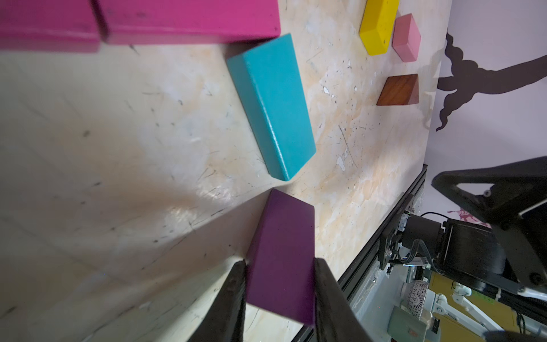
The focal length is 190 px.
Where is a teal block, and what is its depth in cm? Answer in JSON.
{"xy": [272, 103], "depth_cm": 8.5}
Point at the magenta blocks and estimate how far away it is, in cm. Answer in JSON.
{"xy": [189, 18], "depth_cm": 5.6}
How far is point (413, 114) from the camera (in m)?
0.36
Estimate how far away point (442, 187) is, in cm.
16.2
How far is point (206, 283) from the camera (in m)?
0.09
